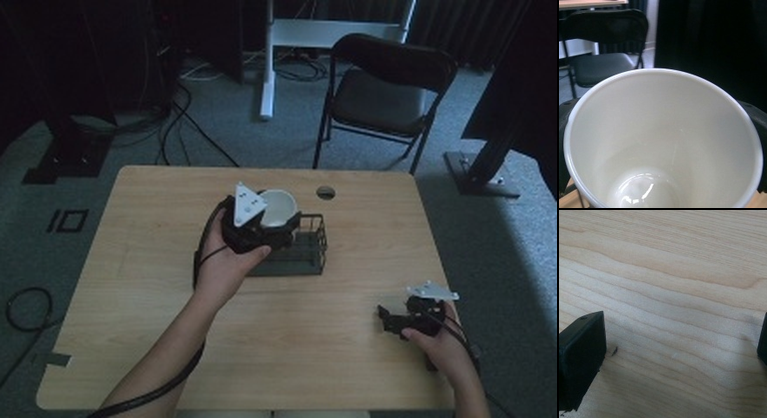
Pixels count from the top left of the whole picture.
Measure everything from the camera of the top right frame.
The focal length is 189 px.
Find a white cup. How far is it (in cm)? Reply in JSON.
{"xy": [663, 143], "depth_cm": 11.1}
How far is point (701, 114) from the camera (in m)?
0.092
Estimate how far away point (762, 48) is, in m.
1.021
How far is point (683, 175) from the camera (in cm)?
10.8
